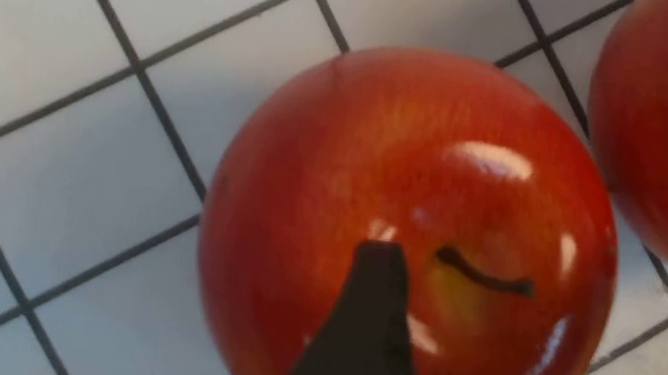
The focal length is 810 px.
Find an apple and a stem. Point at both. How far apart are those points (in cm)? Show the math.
Apple: pixel (420, 149), depth ≈ 13.6 cm
Stem: pixel (521, 286), depth ≈ 13.6 cm
Offset in the image plane ≈ 2.8 cm
Depth offset = 13.6 - 13.6 = 0.0 cm
Distance = √(offset in the image plane² + depth offset²) = √(2.8² + 0.0²) = 2.8 cm
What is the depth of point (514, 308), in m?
0.14
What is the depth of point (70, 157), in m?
0.20
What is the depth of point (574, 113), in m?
0.22
